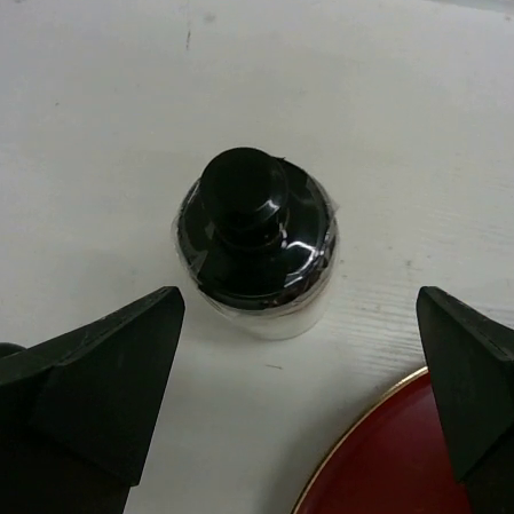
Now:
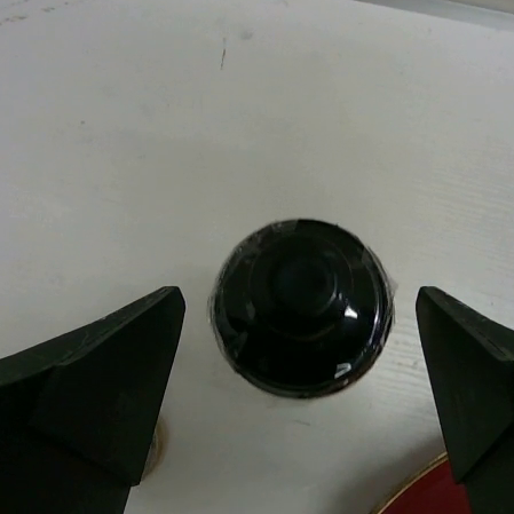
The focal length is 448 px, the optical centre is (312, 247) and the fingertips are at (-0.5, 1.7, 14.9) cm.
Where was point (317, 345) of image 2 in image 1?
[269, 258]
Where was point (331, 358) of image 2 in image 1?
[281, 270]
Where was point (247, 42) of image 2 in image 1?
[210, 25]
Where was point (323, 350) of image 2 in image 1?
[274, 263]
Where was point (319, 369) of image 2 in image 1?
[271, 280]
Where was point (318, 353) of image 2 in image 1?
[270, 265]
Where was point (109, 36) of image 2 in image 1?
[78, 23]
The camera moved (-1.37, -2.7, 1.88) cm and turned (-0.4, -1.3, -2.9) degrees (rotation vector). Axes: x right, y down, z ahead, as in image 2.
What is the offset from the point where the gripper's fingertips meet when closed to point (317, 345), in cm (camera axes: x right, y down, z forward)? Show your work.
Same point in image 1: (269, 258)
Lens distortion: small
Corrected for the turn = (269, 258) rotated by (0.4, 1.3, 2.9) degrees = (279, 253)
Disparity in y = 253 − 345 = -92 px
Pixels from centre = 253 − 247 = 6 px
Depth = (focal length × move down − pixels from centre × move ahead) ÷ disparity = (448 × (-2.7) − 6 × 1.88) ÷ (-92) = (-1209.6 − 11.28) ÷ (-92) = -1220.88 ÷ (-92) = 13.3 cm
Right of the camera = (x − centre x) × depth ÷ focal length = (317 − 312) × 13.3 ÷ 448 = 0.1 cm
Down from the camera = (y − centre y) × depth ÷ focal length = (345 − 247) × 13.3 ÷ 448 = 2.9 cm
From the fingertips = (right, down, depth) − fingertips = (0.1, 2.9, 13.3) − (-0.5, 1.7, 14.9) = (0.6, 1.2, -1.6) cm
Between the fingers? yes
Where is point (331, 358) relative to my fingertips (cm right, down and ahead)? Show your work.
Same point in image 1: (281, 270)
Lens distortion: small
Corrected for the turn = (281, 270) rotated by (0.4, 1.3, 2.9) degrees = (290, 265)
Disparity in y = 265 − 358 = -93 px
Pixels from centre = 265 − 247 = 18 px
Depth = (focal length × move down − pixels from centre × move ahead) ÷ disparity = (448 × (-2.7) − 18 × 1.88) ÷ (-93) = (-1209.6 − 33.84) ÷ (-93) = -1243.44 ÷ (-93) = 13.4 cm
Right of the camera = (x − centre x) × depth ÷ focal length = (331 − 312) × 13.4 ÷ 448 = 0.6 cm
Down from the camera = (y − centre y) × depth ÷ focal length = (358 − 247) × 13.4 ÷ 448 = 3.3 cm
From the fingertips = (right, down, depth) − fingertips = (0.6, 3.3, 13.4) − (-0.5, 1.7, 14.9) = (1.1, 1.6, -1.5) cm
Between the fingers? yes
